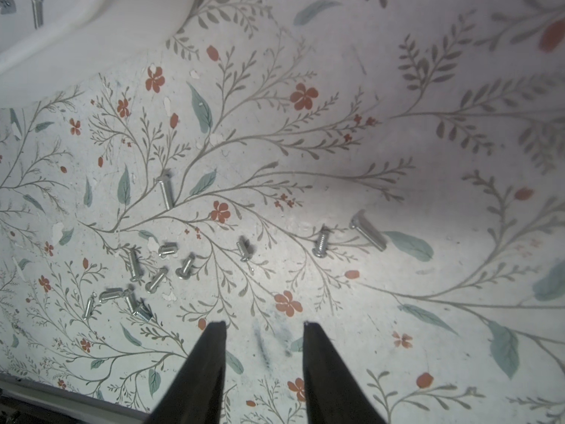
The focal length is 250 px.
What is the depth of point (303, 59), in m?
0.14
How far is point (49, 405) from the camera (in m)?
0.32
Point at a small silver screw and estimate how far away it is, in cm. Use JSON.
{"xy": [165, 185], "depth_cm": 18.1}
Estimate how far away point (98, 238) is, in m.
0.23
